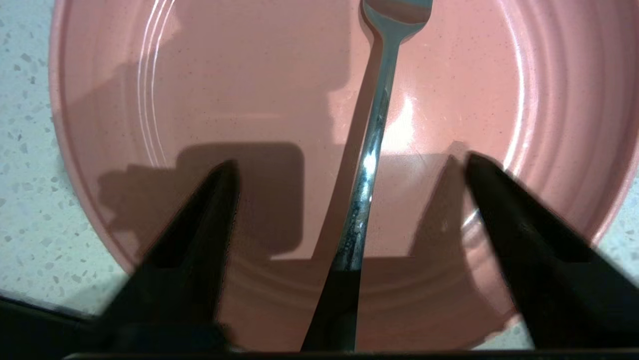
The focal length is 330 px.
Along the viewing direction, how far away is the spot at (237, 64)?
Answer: 0.120 metres
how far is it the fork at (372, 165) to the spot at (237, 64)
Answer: 0.063 metres
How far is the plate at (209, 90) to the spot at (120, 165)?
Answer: 0.041 metres
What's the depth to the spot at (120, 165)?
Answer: 0.113 metres
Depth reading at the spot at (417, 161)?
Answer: 0.125 metres
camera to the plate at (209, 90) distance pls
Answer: 0.120 metres
